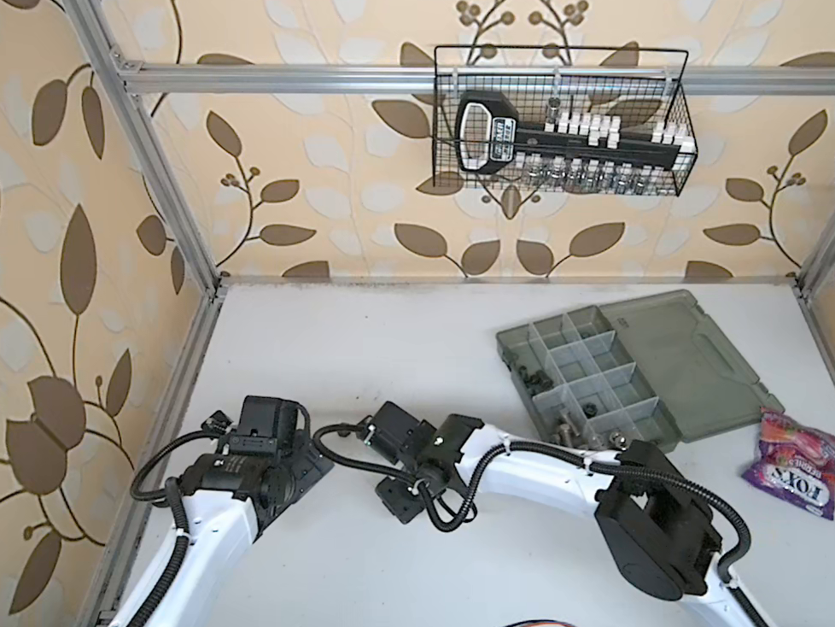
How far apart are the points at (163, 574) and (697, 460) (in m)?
0.776
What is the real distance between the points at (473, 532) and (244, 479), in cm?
32.8
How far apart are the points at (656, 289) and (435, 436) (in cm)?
67.9
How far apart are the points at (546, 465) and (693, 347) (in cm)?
61.6
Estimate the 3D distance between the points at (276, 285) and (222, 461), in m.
0.687
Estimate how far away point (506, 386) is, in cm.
107.6
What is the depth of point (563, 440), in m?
0.980
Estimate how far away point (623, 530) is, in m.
0.540
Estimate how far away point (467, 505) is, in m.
0.633
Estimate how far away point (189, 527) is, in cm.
52.7
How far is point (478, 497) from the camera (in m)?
0.678
